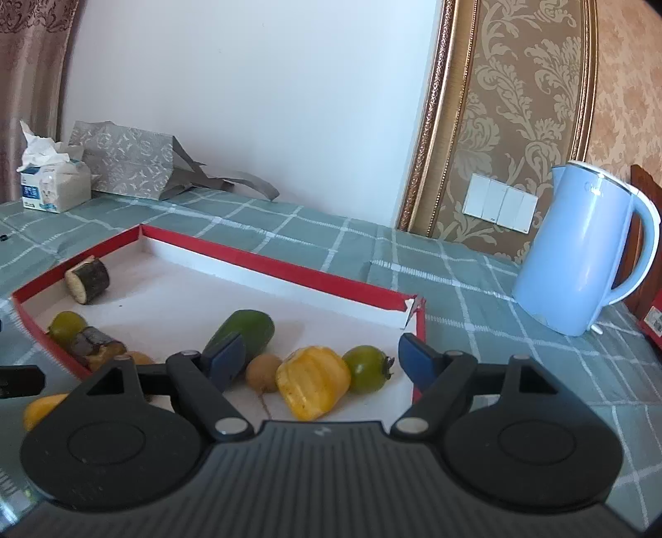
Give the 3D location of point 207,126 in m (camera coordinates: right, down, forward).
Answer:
(-0.298, -0.356, 0.721)

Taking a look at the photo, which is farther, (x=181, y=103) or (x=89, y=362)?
(x=181, y=103)

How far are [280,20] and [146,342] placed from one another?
0.759m

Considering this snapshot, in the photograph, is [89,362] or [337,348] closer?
[89,362]

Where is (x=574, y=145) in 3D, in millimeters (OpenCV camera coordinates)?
(576, -264, 484)

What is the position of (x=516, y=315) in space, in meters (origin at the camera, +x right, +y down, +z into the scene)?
(0.266, 0.074, 0.356)

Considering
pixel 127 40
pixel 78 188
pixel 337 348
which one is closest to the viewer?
pixel 337 348

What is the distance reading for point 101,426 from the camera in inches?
1.81

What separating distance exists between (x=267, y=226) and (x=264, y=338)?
280 mm

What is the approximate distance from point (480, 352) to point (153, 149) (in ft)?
1.850

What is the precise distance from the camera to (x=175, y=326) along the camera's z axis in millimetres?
229

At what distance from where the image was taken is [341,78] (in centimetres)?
62.5

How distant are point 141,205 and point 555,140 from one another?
2.771 feet

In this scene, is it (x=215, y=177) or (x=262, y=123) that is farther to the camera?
(x=262, y=123)

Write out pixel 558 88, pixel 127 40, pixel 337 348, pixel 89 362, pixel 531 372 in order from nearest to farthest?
pixel 531 372 → pixel 89 362 → pixel 337 348 → pixel 558 88 → pixel 127 40

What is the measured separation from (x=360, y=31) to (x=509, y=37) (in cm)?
34.6

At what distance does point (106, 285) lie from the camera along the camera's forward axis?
0.778ft

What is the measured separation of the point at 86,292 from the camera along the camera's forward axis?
0.212 meters

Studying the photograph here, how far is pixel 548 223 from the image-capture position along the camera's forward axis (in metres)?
0.356

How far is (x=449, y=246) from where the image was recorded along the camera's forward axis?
0.554 meters

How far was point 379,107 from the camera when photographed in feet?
2.096

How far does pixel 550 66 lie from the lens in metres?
0.434

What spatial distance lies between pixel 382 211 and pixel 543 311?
1.509ft
